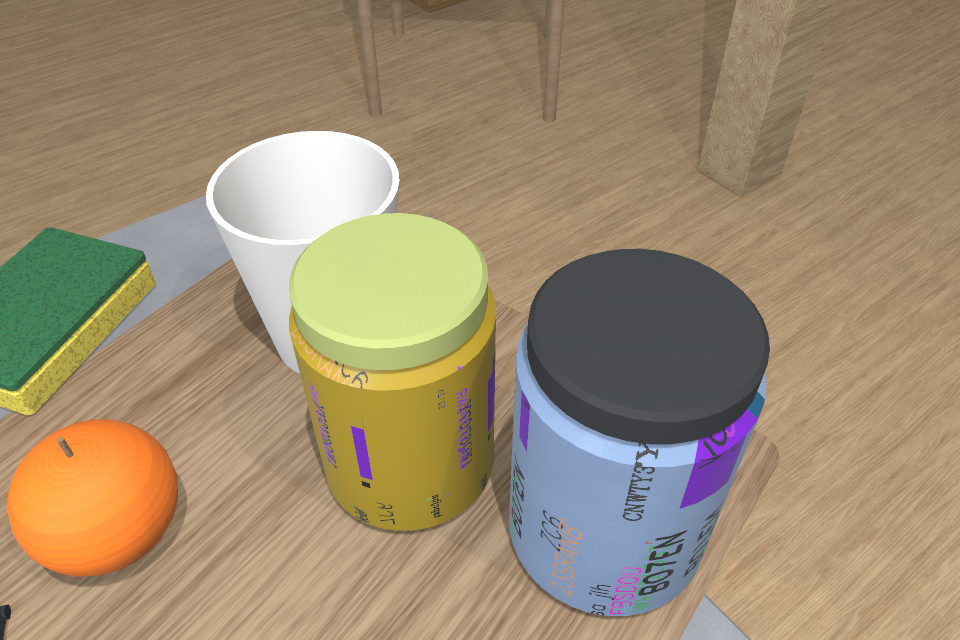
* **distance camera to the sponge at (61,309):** 41.0 cm
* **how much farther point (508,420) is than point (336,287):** 10.9 cm
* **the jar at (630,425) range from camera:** 23.5 cm
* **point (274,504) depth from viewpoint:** 35.8 cm
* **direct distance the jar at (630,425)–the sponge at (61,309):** 31.4 cm
